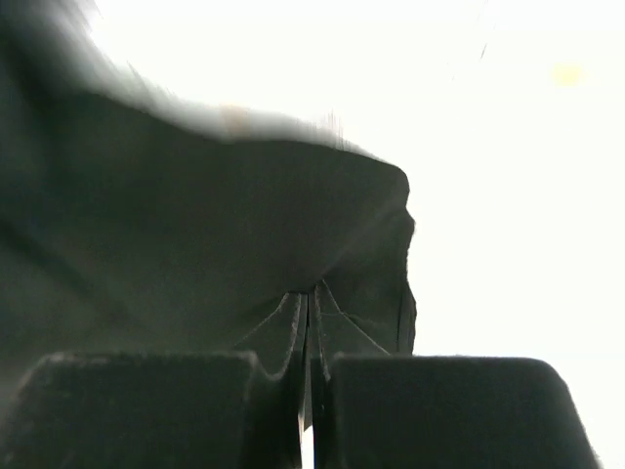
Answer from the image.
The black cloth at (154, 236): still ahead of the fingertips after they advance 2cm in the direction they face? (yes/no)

Yes

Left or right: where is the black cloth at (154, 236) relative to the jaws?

Left

